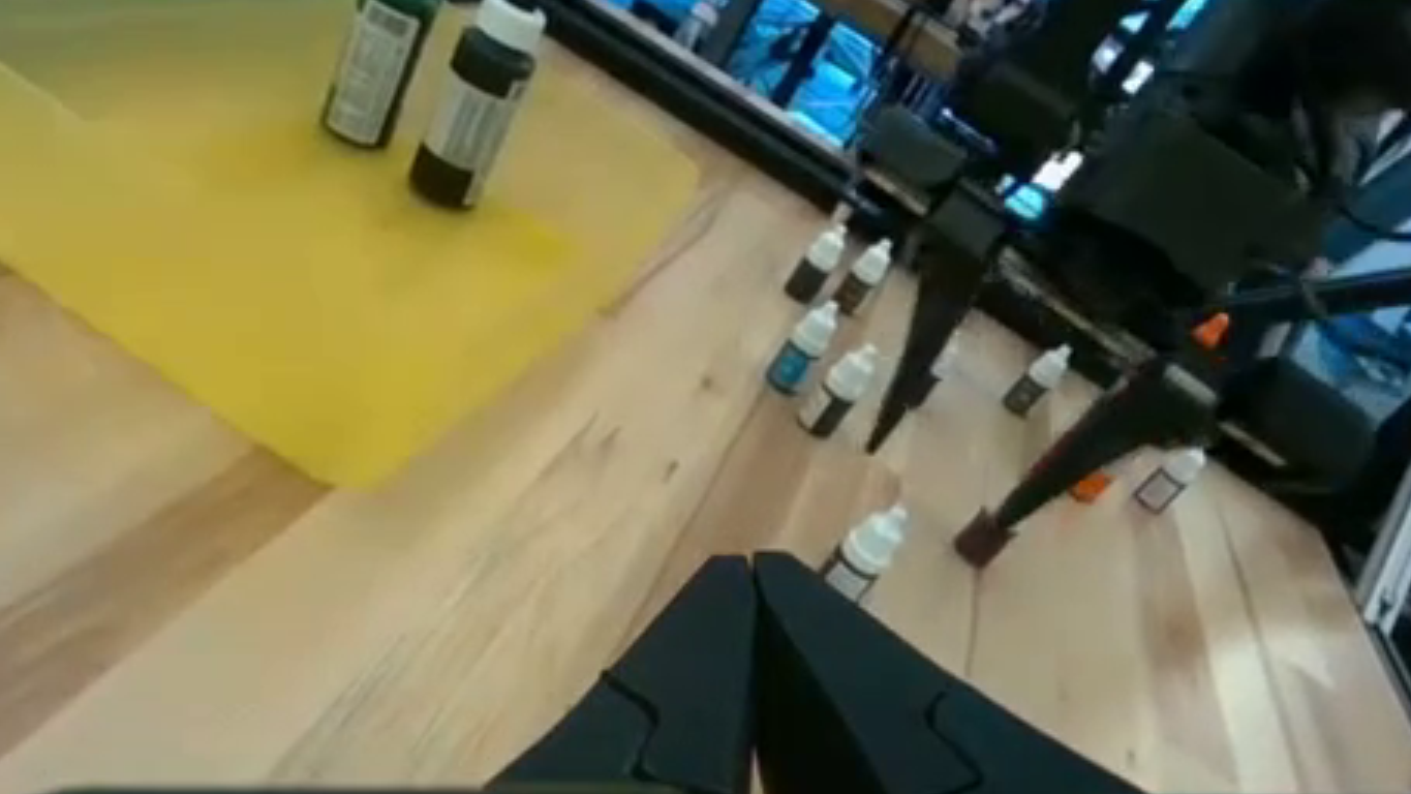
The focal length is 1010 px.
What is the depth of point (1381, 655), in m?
0.603
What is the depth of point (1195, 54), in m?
0.322
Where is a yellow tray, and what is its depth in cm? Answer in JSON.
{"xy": [302, 311], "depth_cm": 27.8}
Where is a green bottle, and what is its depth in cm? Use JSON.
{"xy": [398, 1], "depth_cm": 43.6}
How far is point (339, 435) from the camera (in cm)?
29.6
